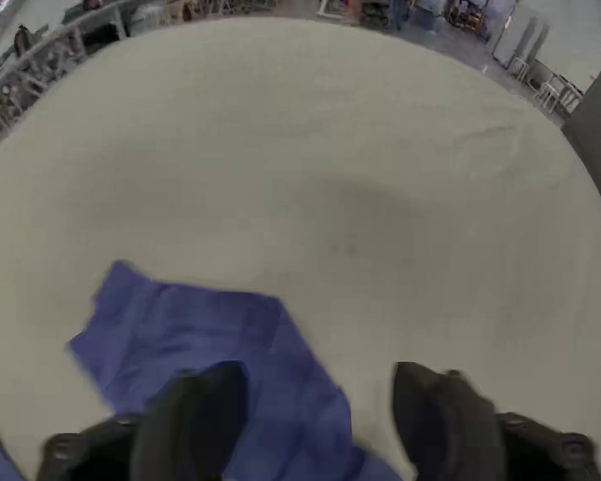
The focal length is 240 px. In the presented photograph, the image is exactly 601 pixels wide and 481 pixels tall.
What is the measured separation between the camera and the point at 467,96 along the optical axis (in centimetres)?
35.3

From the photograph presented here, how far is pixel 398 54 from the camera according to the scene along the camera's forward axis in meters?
0.403

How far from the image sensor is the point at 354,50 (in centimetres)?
37.9

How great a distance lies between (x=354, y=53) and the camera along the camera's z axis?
1.220 ft
